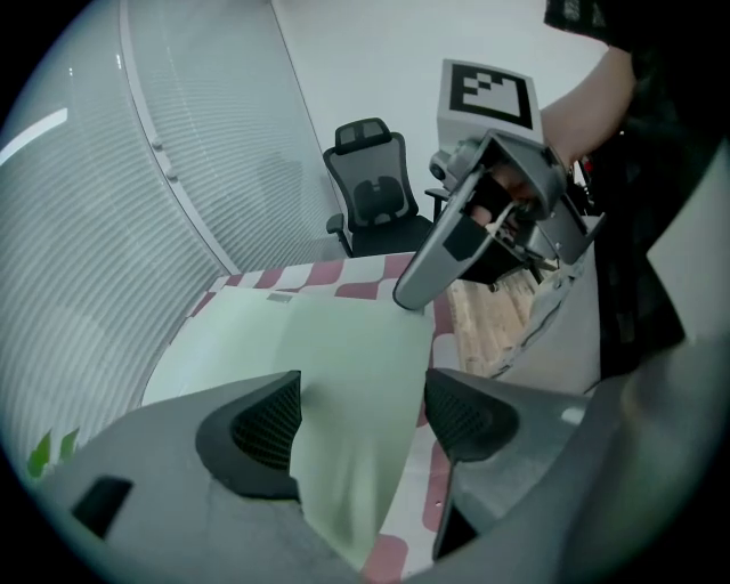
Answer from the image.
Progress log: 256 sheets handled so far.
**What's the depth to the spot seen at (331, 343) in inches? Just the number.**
5.1

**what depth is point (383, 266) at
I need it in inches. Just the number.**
10.9

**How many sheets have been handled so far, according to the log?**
256 sheets

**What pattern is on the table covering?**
Pinkish-red and white checks

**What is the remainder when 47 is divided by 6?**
5

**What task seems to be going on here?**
Someone is using hand-held grippers to handle a pale green sheet on a table.

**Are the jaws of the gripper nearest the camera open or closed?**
Open

